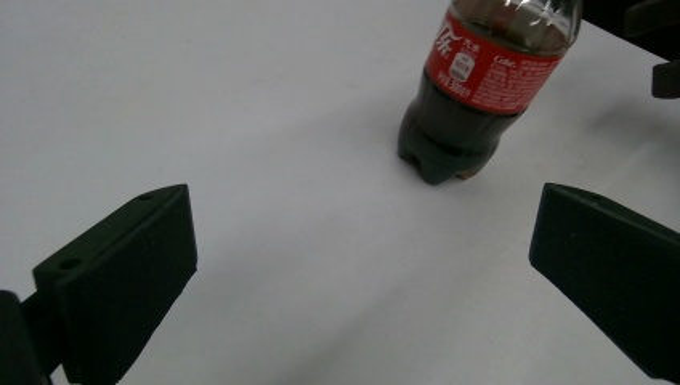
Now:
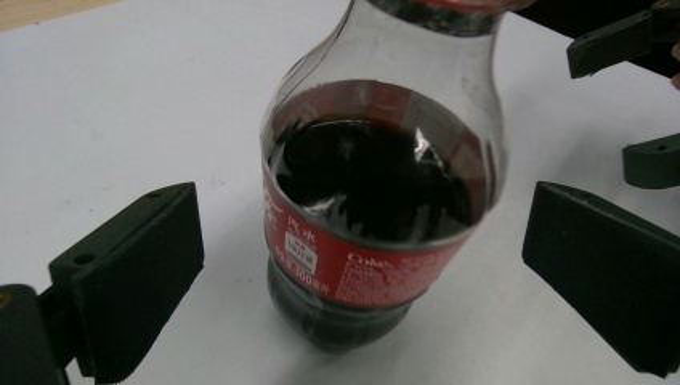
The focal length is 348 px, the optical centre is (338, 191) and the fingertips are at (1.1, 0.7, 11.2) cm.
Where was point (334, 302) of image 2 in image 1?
[468, 106]
